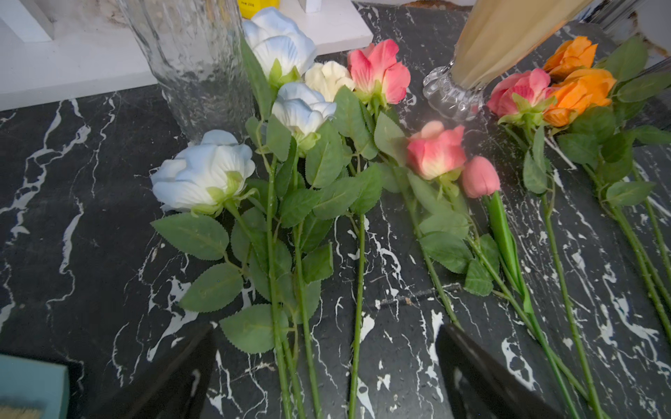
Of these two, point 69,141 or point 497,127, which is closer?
point 69,141

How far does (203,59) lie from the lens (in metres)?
0.17

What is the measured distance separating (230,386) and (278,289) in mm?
75

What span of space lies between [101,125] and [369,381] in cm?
35.0

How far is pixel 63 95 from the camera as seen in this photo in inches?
9.50

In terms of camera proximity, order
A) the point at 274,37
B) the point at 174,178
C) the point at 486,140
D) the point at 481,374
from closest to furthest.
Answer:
1. the point at 481,374
2. the point at 174,178
3. the point at 274,37
4. the point at 486,140

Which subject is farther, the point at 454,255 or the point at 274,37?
the point at 454,255

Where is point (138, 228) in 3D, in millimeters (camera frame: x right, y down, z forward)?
(-173, 21, 214)

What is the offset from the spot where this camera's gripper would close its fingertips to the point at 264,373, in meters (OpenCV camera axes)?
(-0.052, 0.078, 0.095)

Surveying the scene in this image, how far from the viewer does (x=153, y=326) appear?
0.618 feet

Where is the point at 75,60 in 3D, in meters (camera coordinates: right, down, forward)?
(-0.267, -0.143, 0.247)

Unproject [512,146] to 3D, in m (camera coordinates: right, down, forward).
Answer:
(0.269, -0.080, 0.341)

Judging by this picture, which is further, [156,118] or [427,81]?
[427,81]

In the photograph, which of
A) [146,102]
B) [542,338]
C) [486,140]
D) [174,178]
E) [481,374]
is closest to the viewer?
[481,374]

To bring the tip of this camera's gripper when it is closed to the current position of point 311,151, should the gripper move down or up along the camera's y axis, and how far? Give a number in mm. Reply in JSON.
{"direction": "up", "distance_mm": 98}

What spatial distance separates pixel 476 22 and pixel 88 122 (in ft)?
1.39

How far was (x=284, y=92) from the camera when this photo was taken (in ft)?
0.72

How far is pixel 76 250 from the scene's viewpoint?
19.7 cm

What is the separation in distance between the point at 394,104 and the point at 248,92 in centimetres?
18.1

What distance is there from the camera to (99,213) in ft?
0.69

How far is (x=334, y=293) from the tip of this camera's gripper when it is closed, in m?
0.13

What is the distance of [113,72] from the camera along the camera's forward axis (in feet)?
0.82

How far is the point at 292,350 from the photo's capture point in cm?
20.0

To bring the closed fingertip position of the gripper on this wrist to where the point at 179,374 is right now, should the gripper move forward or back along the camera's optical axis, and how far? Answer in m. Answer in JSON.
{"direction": "back", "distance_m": 0.028}

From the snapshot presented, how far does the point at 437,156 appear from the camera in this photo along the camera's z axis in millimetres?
242

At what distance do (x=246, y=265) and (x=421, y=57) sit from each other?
0.39 metres

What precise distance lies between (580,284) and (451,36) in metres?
0.40
